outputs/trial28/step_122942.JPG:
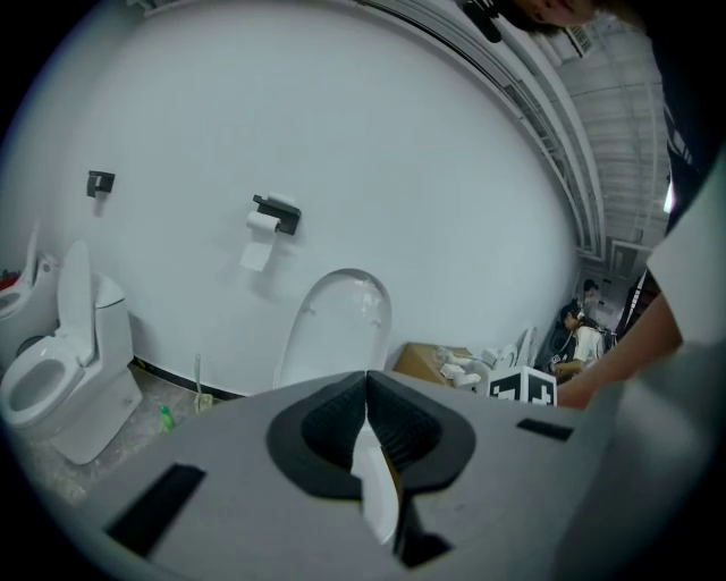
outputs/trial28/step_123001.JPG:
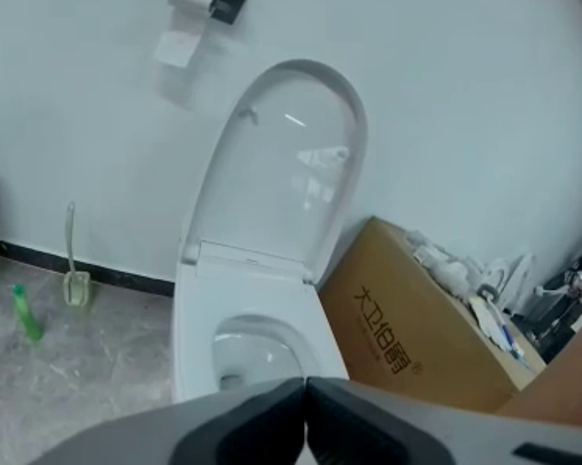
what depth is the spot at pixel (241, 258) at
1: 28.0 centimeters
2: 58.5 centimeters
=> 2: 58.5 centimeters
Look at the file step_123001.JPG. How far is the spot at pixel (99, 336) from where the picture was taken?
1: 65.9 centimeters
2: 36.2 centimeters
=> 1: 65.9 centimeters
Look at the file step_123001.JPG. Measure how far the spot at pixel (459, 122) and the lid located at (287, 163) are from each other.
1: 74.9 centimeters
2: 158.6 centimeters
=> 1: 74.9 centimeters
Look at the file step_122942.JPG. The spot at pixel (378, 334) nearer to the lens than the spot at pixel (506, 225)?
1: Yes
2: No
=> 1: Yes
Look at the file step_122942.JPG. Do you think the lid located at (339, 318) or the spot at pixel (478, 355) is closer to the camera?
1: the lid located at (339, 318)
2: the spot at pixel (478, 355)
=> 1: the lid located at (339, 318)
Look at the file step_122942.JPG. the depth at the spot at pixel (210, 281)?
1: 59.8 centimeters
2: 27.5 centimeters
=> 1: 59.8 centimeters
